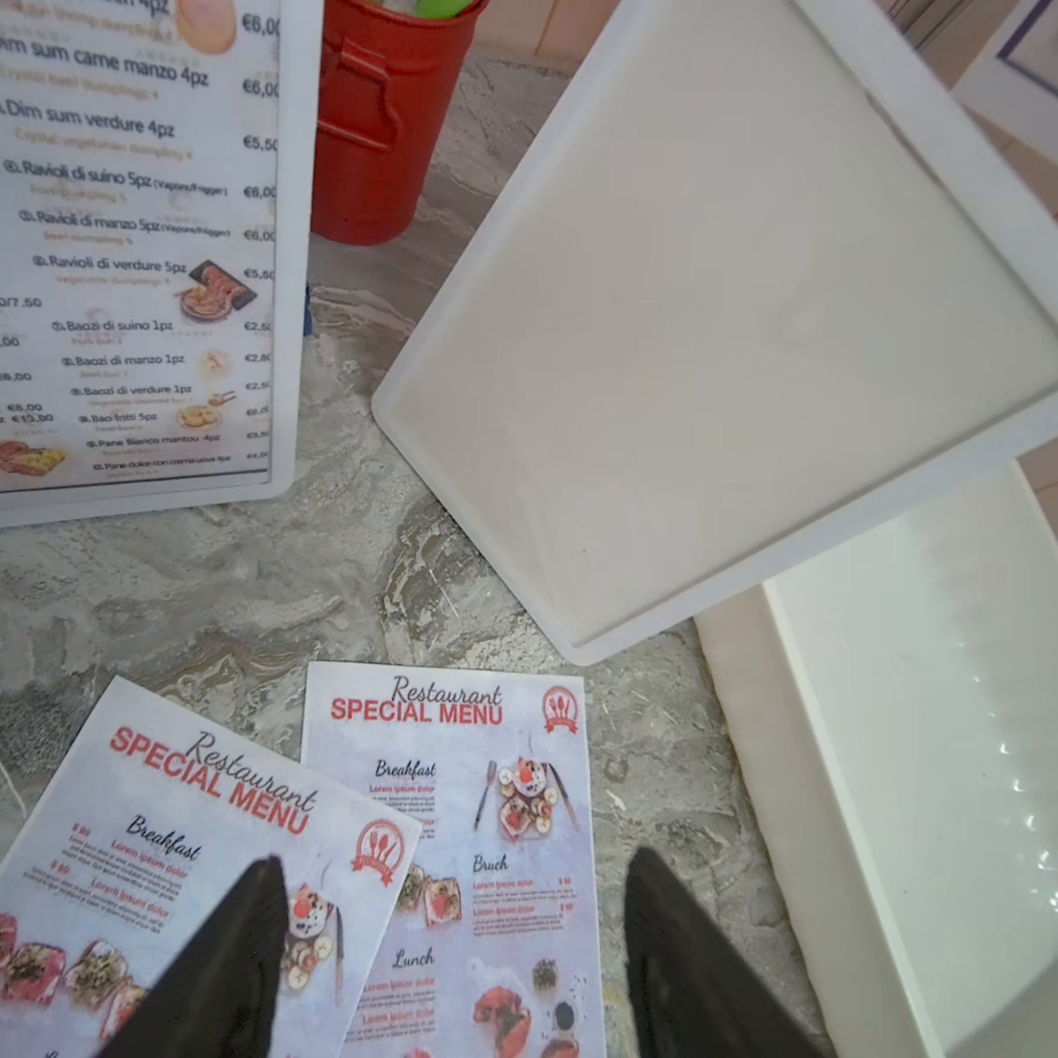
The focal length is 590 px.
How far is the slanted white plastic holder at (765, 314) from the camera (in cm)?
18.0
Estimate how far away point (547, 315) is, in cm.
21.9
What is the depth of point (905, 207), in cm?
15.1
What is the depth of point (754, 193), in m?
0.167
